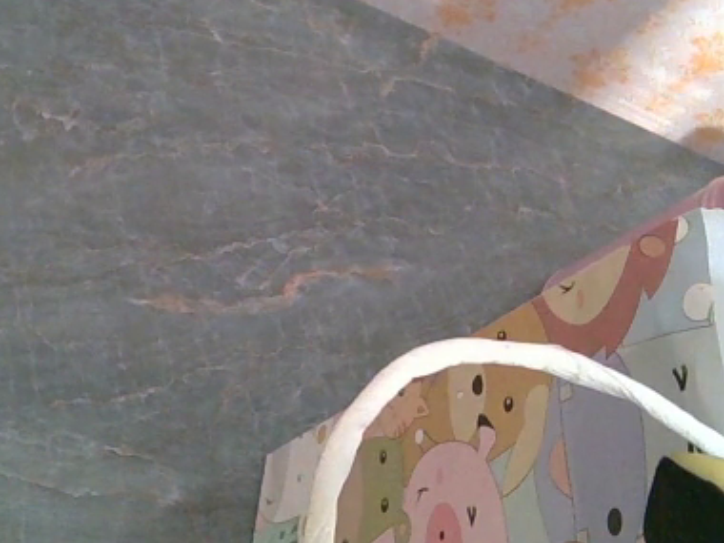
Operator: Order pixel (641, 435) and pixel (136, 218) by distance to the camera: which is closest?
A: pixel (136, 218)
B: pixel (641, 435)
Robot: B
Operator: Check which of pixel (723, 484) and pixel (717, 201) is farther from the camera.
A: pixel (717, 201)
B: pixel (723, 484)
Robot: A
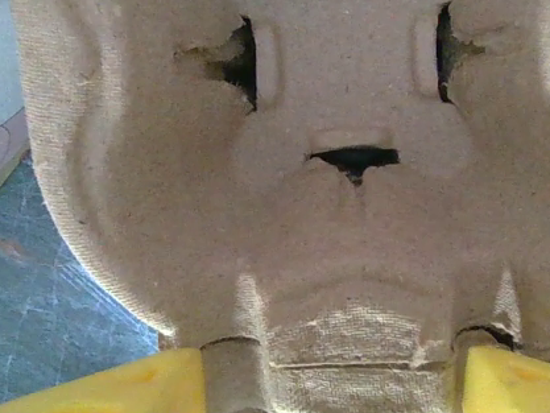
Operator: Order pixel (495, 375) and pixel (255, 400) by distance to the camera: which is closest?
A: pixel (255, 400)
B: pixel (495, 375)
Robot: B
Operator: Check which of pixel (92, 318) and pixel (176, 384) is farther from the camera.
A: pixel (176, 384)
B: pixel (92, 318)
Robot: B
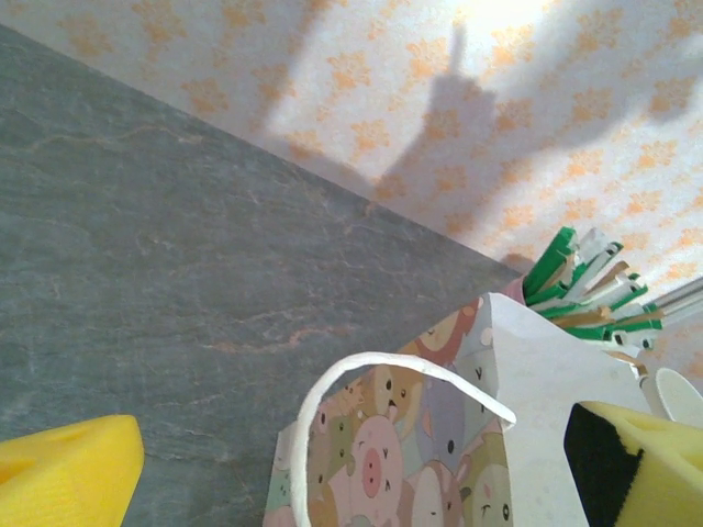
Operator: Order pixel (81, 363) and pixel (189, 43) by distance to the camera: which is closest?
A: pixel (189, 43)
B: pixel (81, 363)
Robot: B
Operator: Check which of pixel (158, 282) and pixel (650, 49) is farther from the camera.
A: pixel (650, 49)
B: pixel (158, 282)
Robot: A
